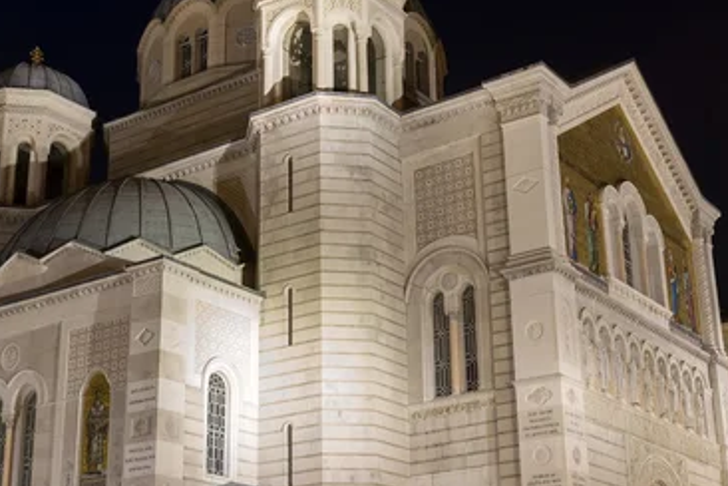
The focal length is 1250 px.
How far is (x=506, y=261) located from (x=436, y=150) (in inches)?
160

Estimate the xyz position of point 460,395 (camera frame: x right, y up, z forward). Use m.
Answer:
(2.26, -3.56, 29.33)

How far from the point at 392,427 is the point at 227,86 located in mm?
13544

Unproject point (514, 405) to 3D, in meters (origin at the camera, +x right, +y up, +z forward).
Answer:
(3.40, -3.67, 28.33)

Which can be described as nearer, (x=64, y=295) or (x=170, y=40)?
(x=64, y=295)

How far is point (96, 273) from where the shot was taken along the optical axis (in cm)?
3068

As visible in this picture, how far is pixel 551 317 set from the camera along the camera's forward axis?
28.1 m

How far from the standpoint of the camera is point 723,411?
36574mm

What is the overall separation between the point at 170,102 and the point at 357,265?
12.2 m

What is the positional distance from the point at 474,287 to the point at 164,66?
15.5 meters

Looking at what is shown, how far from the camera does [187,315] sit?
1128 inches

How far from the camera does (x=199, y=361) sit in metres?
28.7

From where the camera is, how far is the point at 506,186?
30.1 m

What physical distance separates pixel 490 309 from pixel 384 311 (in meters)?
2.64

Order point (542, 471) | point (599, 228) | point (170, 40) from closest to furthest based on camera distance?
point (542, 471)
point (599, 228)
point (170, 40)

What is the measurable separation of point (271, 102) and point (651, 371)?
12.3 meters

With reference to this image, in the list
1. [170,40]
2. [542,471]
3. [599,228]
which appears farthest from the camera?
[170,40]

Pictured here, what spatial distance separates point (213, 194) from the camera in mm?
34307

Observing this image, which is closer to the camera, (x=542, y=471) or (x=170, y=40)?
(x=542, y=471)

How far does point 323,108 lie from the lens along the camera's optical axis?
1246 inches

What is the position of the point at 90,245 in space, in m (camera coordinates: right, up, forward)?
(-6.76, -0.07, 31.12)

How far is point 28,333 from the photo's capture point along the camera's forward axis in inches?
1211

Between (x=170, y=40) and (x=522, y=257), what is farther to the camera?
(x=170, y=40)
